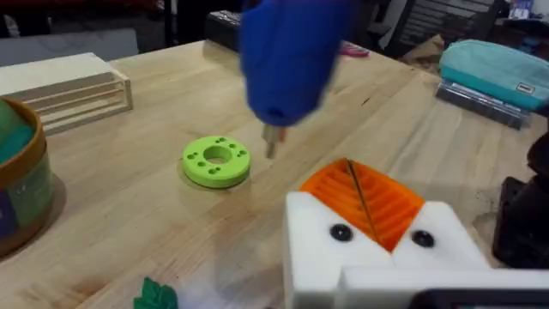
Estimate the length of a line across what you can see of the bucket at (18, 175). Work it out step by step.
Real size ≈ 12.5 cm
Edges: (27, 106), (27, 241)
Size in the image = 241 - 106 = 135 px
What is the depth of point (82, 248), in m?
0.30
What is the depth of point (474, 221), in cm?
42.4
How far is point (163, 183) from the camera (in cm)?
38.2
